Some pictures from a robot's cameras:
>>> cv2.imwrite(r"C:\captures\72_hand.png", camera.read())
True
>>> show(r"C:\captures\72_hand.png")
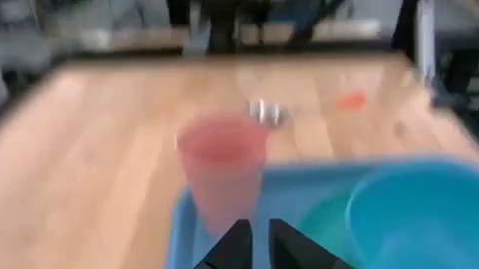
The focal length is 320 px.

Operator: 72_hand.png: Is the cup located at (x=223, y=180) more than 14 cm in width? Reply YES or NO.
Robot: NO
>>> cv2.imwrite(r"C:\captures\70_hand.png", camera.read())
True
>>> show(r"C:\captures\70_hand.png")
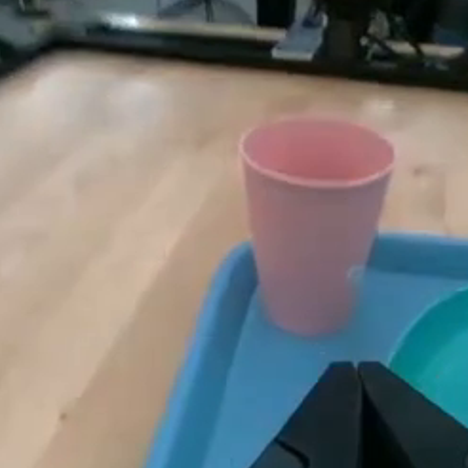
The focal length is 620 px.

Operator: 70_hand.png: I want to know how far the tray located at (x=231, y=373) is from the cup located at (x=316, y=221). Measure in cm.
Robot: Roughly 9.3 cm.
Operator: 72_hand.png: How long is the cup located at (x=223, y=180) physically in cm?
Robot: Probably 10.2 cm.
